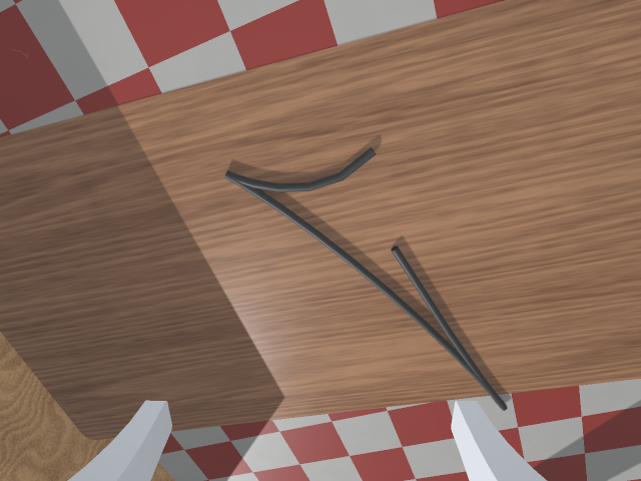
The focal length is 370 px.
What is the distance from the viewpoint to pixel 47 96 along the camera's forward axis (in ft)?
0.644

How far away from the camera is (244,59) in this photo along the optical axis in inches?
7.20

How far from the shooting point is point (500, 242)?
21.9 centimetres

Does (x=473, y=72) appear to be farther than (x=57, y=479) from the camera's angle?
No

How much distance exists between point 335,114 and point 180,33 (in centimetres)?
8.3

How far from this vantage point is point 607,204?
8.08 inches

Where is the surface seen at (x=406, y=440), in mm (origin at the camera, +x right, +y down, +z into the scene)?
(70, 164, 306)

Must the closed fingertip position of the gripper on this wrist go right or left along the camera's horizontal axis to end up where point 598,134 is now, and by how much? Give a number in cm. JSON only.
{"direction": "right", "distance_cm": 14.3}

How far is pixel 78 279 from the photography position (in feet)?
0.819

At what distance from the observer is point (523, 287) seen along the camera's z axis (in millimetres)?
232

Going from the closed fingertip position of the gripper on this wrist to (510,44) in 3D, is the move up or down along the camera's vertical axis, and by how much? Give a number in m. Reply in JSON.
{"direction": "up", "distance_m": 0.147}

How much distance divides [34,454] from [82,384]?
0.317 m

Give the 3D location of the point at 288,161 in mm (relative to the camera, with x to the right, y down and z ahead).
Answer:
(-17, -43, 205)

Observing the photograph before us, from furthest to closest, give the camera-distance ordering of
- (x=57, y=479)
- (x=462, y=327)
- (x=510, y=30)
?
1. (x=57, y=479)
2. (x=462, y=327)
3. (x=510, y=30)

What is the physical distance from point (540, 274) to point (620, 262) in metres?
0.044

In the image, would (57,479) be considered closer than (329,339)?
No

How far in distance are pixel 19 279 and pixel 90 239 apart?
67 millimetres

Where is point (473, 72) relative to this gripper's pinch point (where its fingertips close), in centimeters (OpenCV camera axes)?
(7.6, -13.7, 5.8)

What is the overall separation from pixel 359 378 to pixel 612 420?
0.638 ft

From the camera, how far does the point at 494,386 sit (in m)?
0.272

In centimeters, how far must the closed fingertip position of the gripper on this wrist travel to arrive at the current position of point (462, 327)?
16.1

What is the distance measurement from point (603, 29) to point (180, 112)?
0.204m

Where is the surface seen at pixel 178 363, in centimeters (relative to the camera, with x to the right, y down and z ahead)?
(-10.6, 9.2, 28.0)

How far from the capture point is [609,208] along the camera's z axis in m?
0.206

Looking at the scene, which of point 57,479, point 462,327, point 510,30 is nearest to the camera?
point 510,30

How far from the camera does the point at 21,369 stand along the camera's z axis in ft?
1.661

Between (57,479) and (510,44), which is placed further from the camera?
(57,479)
